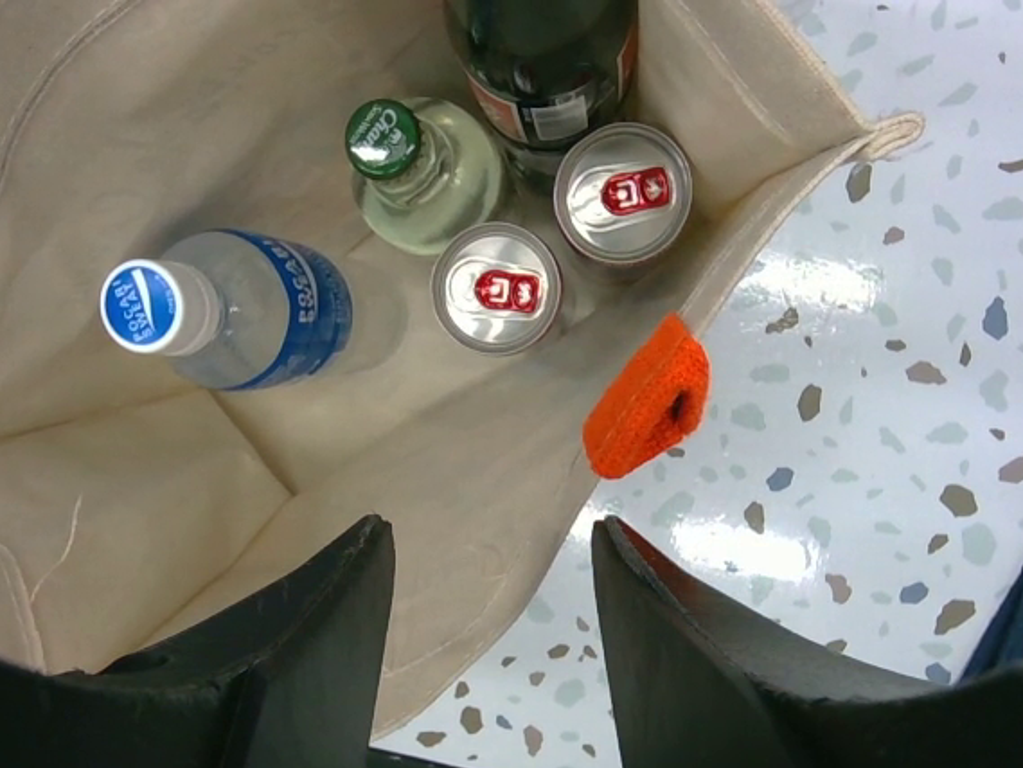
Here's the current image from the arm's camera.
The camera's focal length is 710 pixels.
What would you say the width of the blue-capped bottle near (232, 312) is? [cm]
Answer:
A grasp on the blue-capped bottle near (232, 312) requires a jaw opening of about 6.0 centimeters.
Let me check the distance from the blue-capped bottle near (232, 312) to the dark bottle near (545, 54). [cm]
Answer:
distance from the blue-capped bottle near (232, 312) to the dark bottle near (545, 54) is roughly 13.2 centimeters
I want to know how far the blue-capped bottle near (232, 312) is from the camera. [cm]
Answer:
From the viewpoint of this photo, the blue-capped bottle near (232, 312) is 24.6 centimeters away.
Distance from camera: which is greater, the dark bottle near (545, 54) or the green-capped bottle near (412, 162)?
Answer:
Between the green-capped bottle near (412, 162) and the dark bottle near (545, 54), the one that lies farther from the camera is the green-capped bottle.
